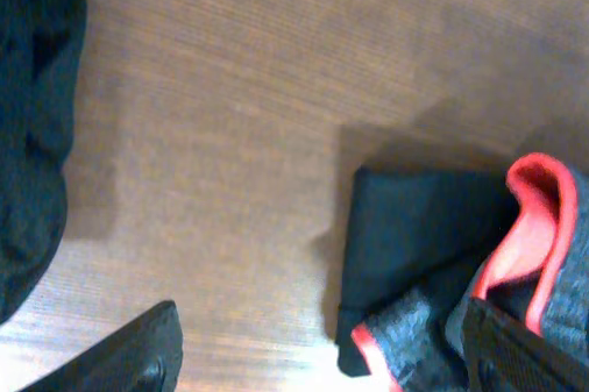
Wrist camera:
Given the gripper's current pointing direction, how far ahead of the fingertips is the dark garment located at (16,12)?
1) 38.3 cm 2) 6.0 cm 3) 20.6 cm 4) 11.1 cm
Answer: 4
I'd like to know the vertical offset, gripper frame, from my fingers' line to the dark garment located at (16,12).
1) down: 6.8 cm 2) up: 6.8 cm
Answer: 2
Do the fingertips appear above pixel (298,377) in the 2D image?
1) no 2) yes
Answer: 2
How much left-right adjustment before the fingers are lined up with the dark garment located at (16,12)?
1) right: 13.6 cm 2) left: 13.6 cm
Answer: 2
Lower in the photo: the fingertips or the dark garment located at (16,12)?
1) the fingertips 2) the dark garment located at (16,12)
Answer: 1
